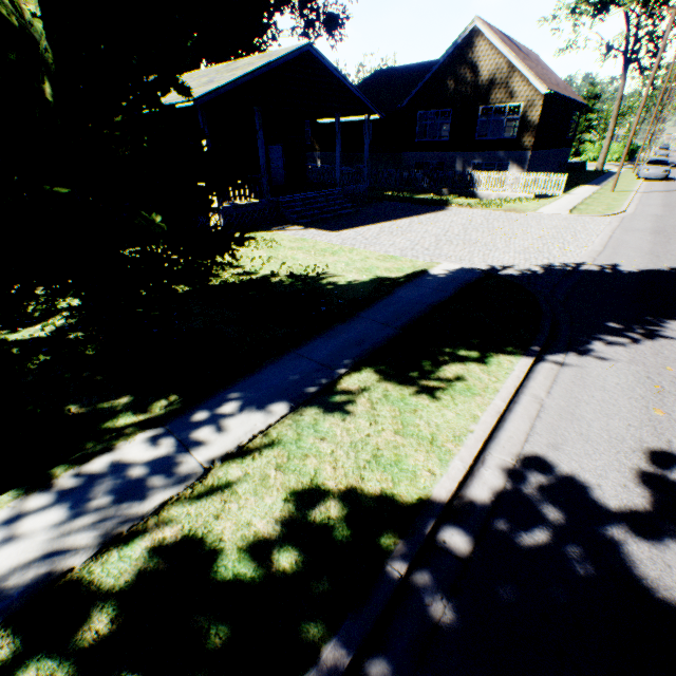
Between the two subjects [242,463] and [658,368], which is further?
[658,368]

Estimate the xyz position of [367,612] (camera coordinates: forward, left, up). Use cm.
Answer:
(249, -21, -202)

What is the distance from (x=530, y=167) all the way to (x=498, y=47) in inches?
314

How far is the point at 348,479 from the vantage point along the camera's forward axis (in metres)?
3.49

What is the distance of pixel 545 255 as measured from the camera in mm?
10375

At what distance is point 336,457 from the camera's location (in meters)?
3.73

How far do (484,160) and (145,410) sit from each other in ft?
95.0

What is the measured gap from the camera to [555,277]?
28.7 feet

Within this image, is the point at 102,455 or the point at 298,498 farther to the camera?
the point at 102,455

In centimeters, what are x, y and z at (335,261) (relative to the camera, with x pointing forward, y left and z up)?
(1046, 8, 237)

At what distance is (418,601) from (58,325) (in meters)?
8.03

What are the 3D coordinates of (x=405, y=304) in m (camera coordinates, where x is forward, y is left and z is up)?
(7.27, -1.44, 0.72)

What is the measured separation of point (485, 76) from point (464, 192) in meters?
7.68

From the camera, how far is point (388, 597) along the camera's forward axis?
2576 millimetres

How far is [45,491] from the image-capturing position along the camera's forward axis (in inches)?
135

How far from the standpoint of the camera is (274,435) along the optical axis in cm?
404

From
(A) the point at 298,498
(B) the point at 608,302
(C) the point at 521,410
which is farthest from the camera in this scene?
(B) the point at 608,302

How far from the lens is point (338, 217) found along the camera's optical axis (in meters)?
16.8

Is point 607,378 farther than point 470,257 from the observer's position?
No

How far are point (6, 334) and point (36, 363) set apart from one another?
73.9 inches

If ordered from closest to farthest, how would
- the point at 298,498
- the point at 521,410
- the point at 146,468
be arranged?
the point at 298,498 < the point at 146,468 < the point at 521,410

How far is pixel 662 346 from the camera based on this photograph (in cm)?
579

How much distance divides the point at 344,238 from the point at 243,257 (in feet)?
13.3
